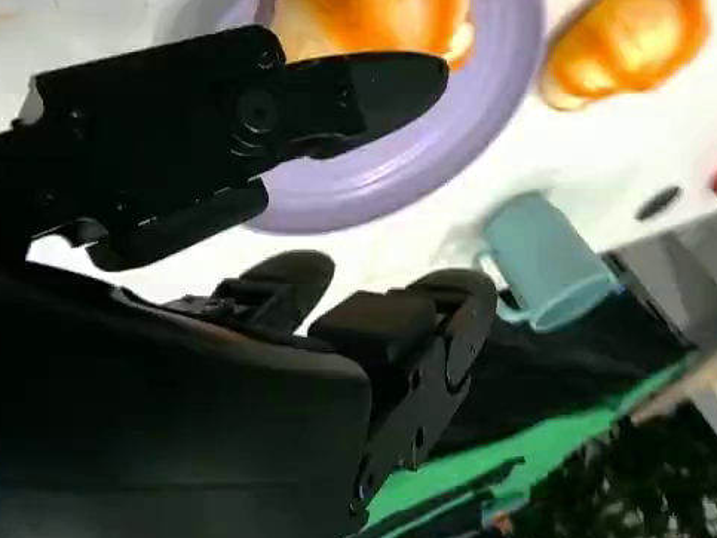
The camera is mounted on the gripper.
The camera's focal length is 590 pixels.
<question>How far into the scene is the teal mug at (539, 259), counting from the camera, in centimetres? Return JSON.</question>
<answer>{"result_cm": 45.2}</answer>
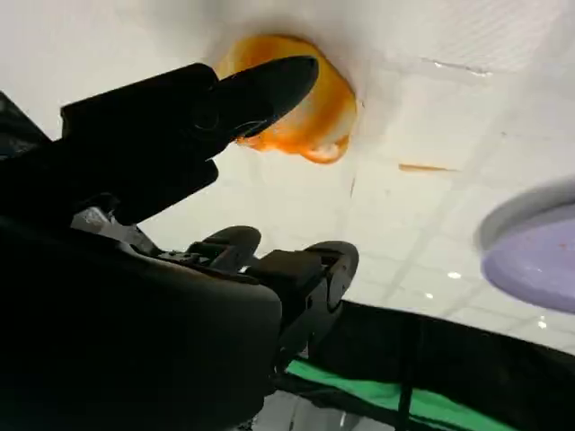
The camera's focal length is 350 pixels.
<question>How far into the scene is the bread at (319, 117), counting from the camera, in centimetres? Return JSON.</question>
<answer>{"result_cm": 20.8}</answer>
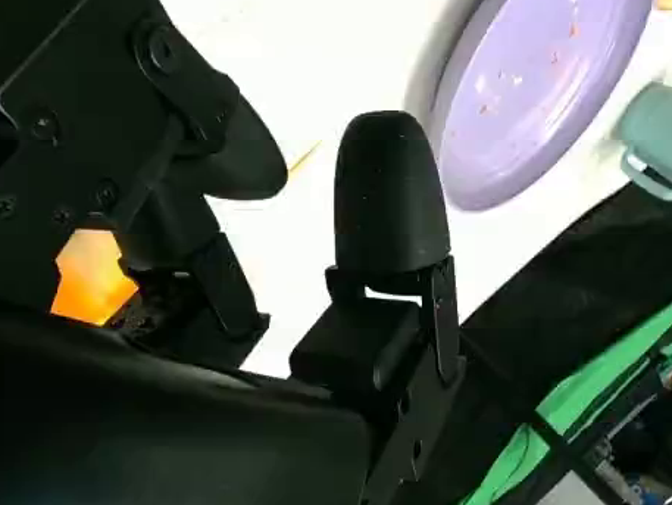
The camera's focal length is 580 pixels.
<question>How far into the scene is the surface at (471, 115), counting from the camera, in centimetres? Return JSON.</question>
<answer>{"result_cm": 36.1}</answer>
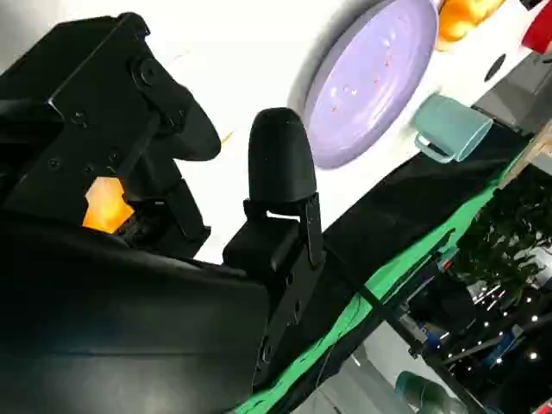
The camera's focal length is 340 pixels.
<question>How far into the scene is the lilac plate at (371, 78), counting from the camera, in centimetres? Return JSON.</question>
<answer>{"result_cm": 37.2}</answer>
